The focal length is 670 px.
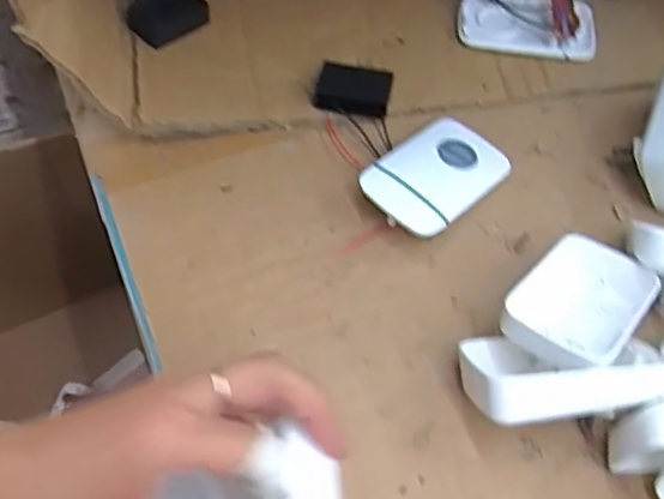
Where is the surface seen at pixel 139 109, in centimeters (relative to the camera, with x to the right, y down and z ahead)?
(-12.3, -8.9, 42.5)

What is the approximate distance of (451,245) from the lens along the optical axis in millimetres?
412

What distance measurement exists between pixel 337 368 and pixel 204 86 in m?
0.209

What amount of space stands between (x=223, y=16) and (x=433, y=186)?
20.4 centimetres

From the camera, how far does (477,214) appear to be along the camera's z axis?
0.422 m

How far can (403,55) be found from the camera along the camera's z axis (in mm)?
471

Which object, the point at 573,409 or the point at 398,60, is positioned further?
the point at 398,60

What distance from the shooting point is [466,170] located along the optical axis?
1.357 feet

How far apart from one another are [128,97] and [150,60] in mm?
42

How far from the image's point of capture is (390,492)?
0.342 metres

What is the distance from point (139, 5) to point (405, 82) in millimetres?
191

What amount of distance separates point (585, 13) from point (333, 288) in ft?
0.908

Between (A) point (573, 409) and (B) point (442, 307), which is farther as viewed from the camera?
(B) point (442, 307)

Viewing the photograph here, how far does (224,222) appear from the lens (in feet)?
1.343

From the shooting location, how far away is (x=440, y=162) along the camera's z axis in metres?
0.415

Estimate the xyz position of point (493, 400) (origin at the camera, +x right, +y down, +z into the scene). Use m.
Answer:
(0.077, 0.072, 0.317)

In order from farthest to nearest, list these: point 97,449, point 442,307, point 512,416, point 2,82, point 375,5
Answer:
point 2,82 → point 375,5 → point 442,307 → point 512,416 → point 97,449

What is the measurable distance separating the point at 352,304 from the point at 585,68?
246 mm

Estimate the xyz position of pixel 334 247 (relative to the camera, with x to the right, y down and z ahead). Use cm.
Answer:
(0.2, -0.1, 40.4)

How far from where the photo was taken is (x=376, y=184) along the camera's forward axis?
399mm

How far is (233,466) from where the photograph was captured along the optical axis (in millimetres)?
253

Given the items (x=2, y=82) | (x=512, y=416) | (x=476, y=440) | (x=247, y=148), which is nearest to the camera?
(x=512, y=416)
